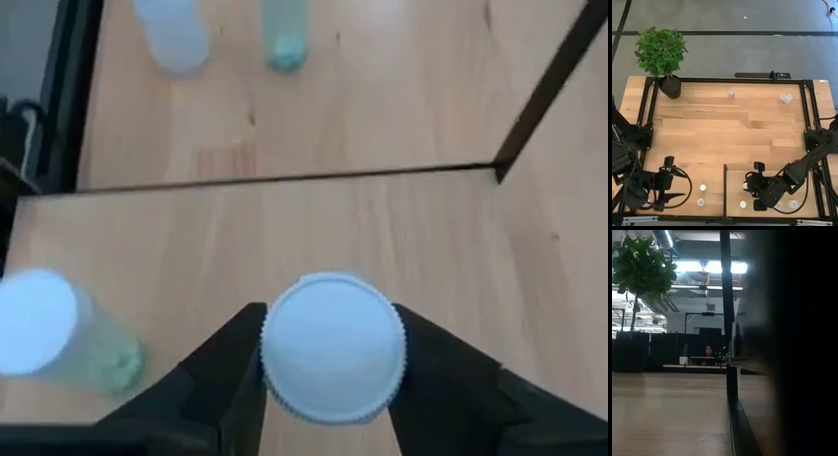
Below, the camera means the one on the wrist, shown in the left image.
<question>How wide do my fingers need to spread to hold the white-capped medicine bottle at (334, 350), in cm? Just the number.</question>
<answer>2.7</answer>
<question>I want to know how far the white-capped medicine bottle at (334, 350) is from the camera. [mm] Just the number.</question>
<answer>88</answer>
